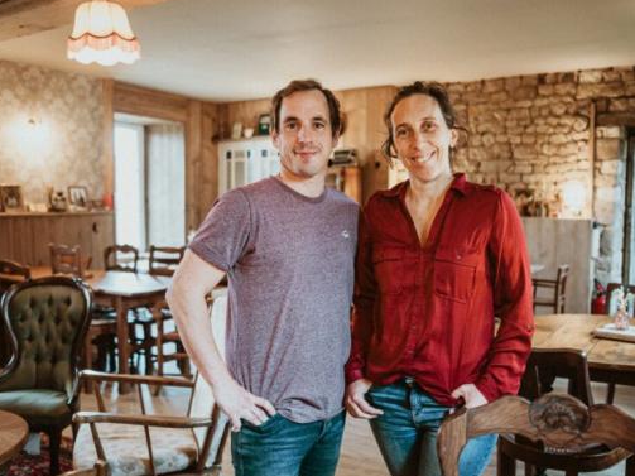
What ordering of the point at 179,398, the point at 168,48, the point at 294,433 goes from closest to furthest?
1. the point at 294,433
2. the point at 179,398
3. the point at 168,48

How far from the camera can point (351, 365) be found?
1.60 meters

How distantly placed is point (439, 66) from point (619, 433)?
6342 mm

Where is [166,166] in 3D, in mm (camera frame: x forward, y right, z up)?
(9359, -2321, 1104)

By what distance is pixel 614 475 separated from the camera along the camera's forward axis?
320 centimetres

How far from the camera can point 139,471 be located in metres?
2.40

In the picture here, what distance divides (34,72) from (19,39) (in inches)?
49.5

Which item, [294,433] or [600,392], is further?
[600,392]

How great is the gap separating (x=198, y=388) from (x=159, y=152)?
286 inches

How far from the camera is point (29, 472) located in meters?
3.26

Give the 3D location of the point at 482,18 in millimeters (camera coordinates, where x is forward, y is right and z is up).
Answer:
(5095, 1398, 1854)

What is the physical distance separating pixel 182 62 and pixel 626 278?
5.87 m

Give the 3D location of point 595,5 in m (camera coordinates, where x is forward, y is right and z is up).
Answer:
(4.76, 2.20, 1.84)

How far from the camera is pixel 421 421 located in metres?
1.49

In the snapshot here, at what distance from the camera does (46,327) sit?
3521 millimetres

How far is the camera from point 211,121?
9553mm

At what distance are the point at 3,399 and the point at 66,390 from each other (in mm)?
304

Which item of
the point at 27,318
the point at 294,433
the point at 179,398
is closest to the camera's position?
the point at 294,433

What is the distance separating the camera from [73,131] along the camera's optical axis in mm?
7486

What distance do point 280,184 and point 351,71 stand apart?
598cm

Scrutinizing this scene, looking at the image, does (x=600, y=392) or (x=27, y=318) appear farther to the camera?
(x=600, y=392)

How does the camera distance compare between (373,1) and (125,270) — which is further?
(125,270)

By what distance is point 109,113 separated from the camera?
7.86 metres
